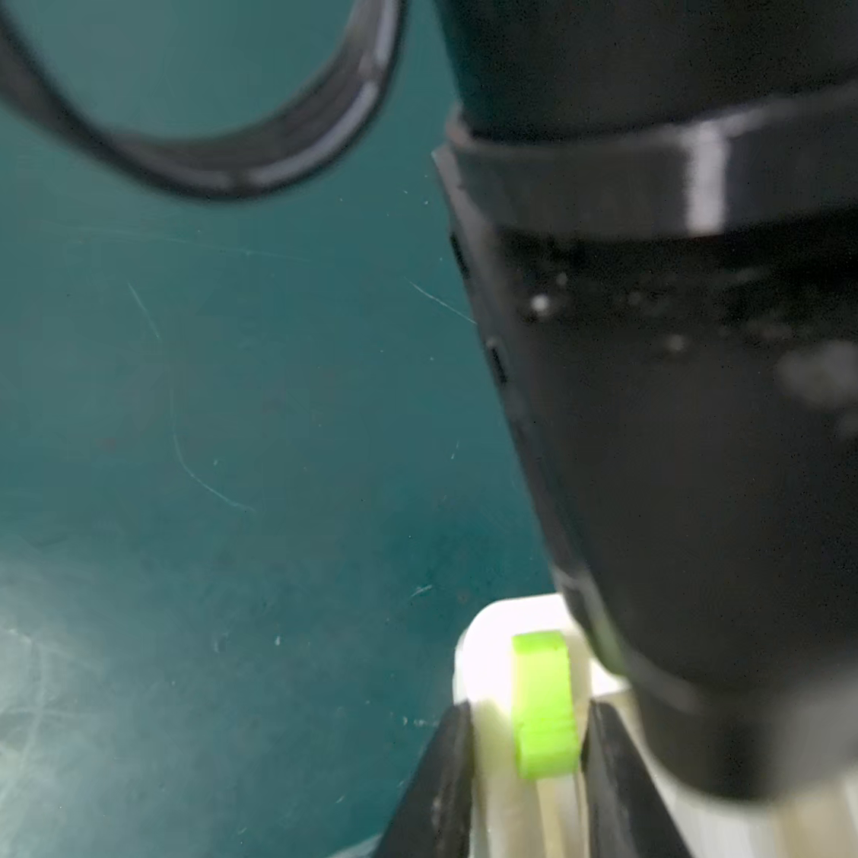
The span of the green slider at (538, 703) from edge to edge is 12 millimeters.
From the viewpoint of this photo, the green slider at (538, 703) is 95 millimeters away.
